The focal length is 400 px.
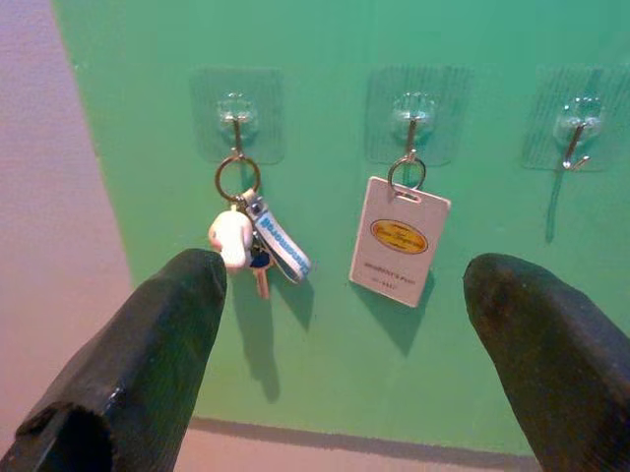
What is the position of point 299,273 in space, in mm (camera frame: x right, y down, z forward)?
(-12, 24, 257)

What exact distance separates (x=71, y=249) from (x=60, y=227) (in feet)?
0.065

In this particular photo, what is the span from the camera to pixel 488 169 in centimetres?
23.0

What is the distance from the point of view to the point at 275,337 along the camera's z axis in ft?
1.066

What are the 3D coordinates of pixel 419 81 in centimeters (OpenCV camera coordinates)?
(5.2, -8.0, 20.7)

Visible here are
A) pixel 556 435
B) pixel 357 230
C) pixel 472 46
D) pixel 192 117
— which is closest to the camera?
pixel 556 435

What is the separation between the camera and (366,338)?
317 mm

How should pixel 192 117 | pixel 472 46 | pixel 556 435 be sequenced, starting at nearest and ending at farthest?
1. pixel 556 435
2. pixel 472 46
3. pixel 192 117

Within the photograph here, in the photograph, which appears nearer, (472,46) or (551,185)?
(472,46)

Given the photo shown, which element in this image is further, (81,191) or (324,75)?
(81,191)

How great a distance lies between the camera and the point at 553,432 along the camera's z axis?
70 millimetres

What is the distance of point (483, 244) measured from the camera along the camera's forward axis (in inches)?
10.15

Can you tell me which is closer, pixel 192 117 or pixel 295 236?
pixel 192 117

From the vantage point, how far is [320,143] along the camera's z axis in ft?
0.754

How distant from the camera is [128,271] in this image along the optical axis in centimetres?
31.1

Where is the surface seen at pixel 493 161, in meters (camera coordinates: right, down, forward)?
(0.099, -0.042, 0.227)

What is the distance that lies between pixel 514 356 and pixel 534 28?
0.176m

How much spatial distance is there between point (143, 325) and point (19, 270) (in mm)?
338

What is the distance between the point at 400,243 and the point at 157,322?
196 millimetres

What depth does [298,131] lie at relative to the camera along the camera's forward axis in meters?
0.227

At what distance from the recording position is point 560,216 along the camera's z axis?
0.242m

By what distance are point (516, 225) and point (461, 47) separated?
0.372 feet

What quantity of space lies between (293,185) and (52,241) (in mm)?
197
